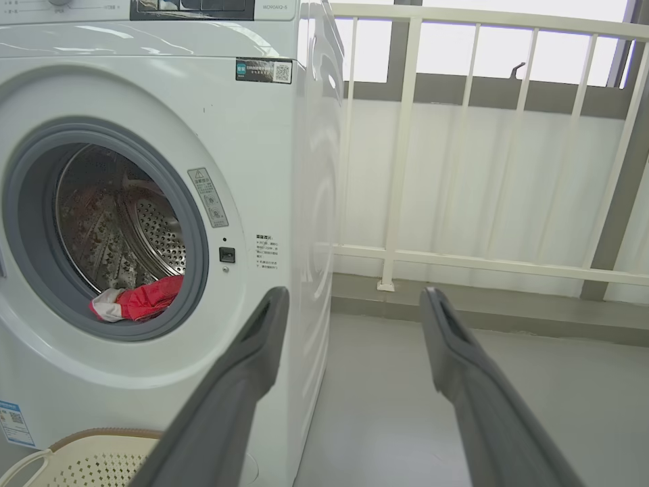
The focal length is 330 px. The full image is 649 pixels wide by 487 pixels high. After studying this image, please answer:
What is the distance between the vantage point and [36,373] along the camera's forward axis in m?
0.564

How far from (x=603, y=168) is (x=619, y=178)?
0.210ft

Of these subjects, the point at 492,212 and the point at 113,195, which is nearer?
the point at 113,195

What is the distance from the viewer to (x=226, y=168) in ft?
1.356

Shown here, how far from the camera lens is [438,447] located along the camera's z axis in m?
0.689

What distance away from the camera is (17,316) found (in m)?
0.556

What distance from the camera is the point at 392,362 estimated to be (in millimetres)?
972

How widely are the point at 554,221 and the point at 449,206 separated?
0.399 metres

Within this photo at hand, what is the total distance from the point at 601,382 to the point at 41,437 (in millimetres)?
1354

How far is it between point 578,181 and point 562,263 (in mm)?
319

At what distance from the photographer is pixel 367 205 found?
126.6 centimetres

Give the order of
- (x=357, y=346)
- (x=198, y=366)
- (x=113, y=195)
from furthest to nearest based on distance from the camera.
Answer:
(x=357, y=346)
(x=113, y=195)
(x=198, y=366)

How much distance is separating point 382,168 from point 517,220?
55.3 centimetres

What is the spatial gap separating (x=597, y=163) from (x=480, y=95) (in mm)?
489

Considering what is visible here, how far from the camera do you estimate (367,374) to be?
0.917m

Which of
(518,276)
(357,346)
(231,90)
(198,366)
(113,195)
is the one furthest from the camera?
(518,276)

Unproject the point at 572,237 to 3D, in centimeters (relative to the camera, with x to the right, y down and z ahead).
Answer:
(94.5, -2.2, 119.7)

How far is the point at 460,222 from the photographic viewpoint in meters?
1.254

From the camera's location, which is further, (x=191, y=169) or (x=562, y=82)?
(x=562, y=82)

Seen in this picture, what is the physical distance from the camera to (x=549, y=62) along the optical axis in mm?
1048

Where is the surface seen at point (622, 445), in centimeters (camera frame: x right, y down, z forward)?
(67.0, 45.7, 67.9)

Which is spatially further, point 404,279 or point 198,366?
point 404,279

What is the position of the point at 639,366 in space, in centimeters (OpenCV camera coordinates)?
(99.2, 38.9, 95.6)
